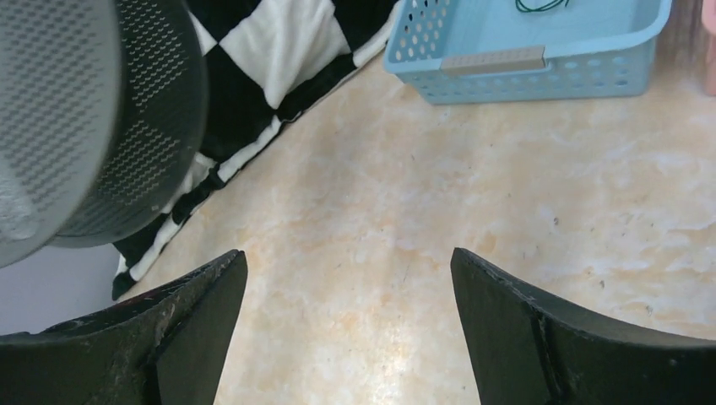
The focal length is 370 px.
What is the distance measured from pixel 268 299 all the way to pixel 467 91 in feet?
1.09

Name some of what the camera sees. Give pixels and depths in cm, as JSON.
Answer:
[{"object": "table", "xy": [380, 211], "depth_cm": 39.8}, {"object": "blue basket", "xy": [540, 76], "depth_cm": 28.3}, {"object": "spool", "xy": [101, 118], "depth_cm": 15.0}]

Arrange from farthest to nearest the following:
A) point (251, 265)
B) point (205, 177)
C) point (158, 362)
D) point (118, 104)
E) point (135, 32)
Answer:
1. point (205, 177)
2. point (251, 265)
3. point (135, 32)
4. point (118, 104)
5. point (158, 362)

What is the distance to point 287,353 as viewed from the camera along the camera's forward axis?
0.41m

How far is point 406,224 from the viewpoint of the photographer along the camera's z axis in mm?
373

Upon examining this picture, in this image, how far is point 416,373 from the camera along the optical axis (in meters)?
0.32

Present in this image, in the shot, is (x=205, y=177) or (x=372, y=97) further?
(x=205, y=177)

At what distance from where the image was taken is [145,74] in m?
0.21

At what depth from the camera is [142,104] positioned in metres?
0.21

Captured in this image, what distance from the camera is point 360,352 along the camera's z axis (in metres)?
0.36

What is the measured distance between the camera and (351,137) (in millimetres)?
460

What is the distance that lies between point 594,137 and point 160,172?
32.1 cm

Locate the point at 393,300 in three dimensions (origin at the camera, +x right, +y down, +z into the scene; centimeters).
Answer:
(3.5, 9.3, 35.5)

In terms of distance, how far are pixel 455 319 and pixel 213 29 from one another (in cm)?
43.7

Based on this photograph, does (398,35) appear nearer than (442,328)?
No

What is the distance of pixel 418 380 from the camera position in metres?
0.32

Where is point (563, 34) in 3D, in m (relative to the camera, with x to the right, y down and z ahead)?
(0.189, -0.158, 0.333)

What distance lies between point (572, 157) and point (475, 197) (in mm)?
85
